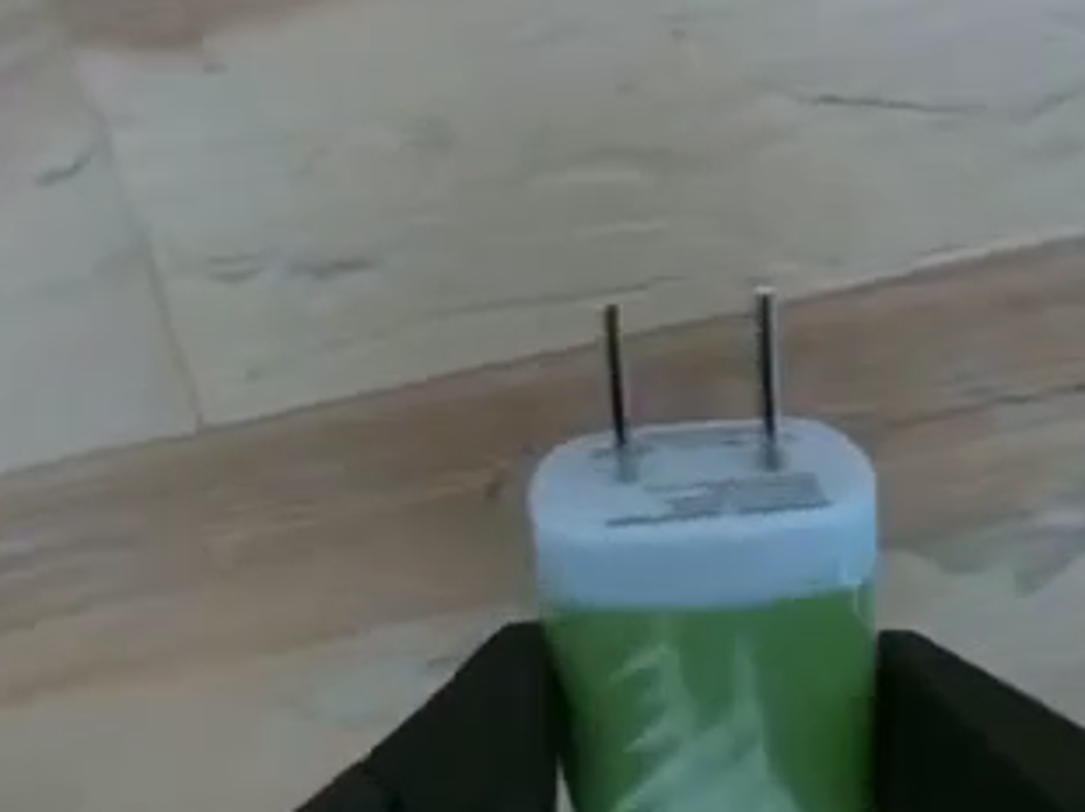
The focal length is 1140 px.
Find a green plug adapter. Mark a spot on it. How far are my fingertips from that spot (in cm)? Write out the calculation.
Where the fingertips would meet: pixel (709, 668), depth ≈ 11.0 cm
Green plug adapter: pixel (705, 666), depth ≈ 9.2 cm
Ahead = object depth − fingertip depth = 9.2 − 11.0 = -1.8 cm
Right of the fingertips ≈ -0.2 cm
Down from the fingertips ≈ -0.3 cm
Distance = √(ahead² + right² + down²) = √((-1.8)² + (-0.2)² + (-0.3)²) = 1.8 cm
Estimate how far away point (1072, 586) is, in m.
0.122
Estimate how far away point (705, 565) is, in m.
0.089
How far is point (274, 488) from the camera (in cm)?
12.1
